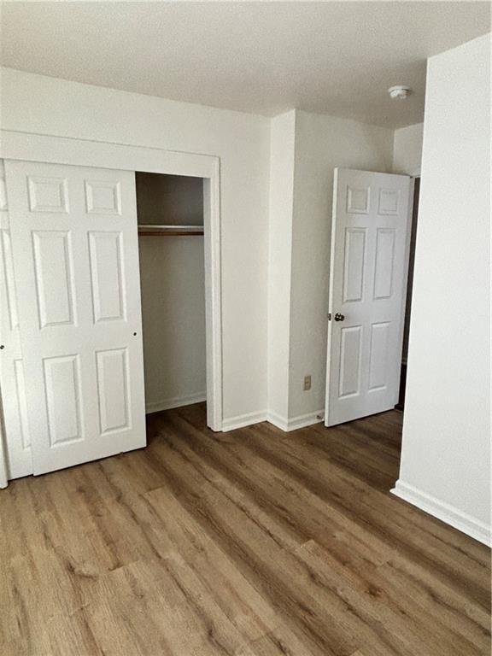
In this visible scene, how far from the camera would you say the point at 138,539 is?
2.26 m

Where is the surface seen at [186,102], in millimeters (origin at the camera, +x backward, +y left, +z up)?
(-2943, 396, 1501)

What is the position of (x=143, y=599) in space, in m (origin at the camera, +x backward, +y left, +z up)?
(-1.88, 0.43, -1.15)

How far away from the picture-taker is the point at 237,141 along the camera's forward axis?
3.20 metres

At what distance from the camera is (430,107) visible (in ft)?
7.47

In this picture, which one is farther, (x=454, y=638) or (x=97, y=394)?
(x=97, y=394)

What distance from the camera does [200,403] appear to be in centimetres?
416

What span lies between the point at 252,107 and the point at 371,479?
262cm

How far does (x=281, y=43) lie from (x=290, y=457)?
2.48m

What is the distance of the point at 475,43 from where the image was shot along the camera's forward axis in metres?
2.06

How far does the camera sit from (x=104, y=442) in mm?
3076

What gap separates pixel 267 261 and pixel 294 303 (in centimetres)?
42

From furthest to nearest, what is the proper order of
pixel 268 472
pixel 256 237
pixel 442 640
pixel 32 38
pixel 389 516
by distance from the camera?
pixel 256 237 > pixel 268 472 > pixel 389 516 > pixel 32 38 > pixel 442 640

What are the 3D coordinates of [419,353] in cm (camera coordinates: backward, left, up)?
(-247, -97, -14)

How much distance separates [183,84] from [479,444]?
258 cm

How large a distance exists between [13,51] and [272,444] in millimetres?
2849

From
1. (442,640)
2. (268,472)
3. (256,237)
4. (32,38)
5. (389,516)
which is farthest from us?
(256,237)

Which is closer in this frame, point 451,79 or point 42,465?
point 451,79

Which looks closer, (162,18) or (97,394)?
(162,18)

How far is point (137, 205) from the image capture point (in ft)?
12.2

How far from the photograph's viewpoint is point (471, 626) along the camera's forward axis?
1739 mm

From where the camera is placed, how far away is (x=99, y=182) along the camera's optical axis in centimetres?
278

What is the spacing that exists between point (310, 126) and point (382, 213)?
0.87 metres
